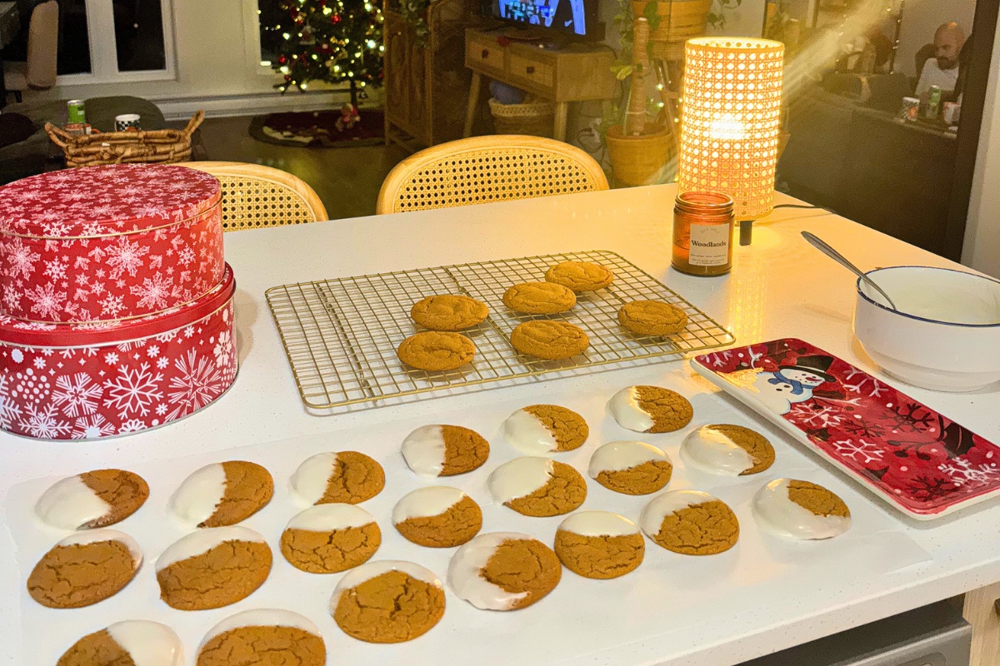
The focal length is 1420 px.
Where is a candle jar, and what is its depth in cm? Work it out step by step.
Location: (703, 234)
Edge pixels: (703, 191), (703, 275)
Apparent size = 275 - 191 = 84 px
Physical size ~ 8.4 cm
Depth = focal length * physical size / apparent size = 1420 * 8.4 / 84 = 142.0 cm
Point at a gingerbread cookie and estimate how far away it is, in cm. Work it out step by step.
Location: (213, 569)
Edge pixels: (159, 583), (270, 550)
Apparent size = sqrt((270 - 159)**2 + (583 - 550)**2) = 116 px
Physical size ~ 8.1 cm
Depth = focal length * physical size / apparent size = 1420 * 8.1 / 116 = 99.2 cm
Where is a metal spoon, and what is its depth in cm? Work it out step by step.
Location: (845, 264)
Edge pixels: (802, 231), (897, 308)
Apparent size = sqrt((897 - 802)**2 + (308 - 231)**2) = 122 px
Physical size ~ 11.3 cm
Depth = focal length * physical size / apparent size = 1420 * 11.3 / 122 = 131.5 cm
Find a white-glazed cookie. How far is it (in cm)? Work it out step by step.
Location: (503, 571)
Edge pixels: (448, 574), (561, 569)
Apparent size = sqrt((561 - 448)**2 + (574 - 569)**2) = 113 px
Physical size ~ 7.9 cm
Depth = focal length * physical size / apparent size = 1420 * 7.9 / 113 = 99.3 cm
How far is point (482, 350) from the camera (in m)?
1.28
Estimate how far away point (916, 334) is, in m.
1.19
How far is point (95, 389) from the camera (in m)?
1.14
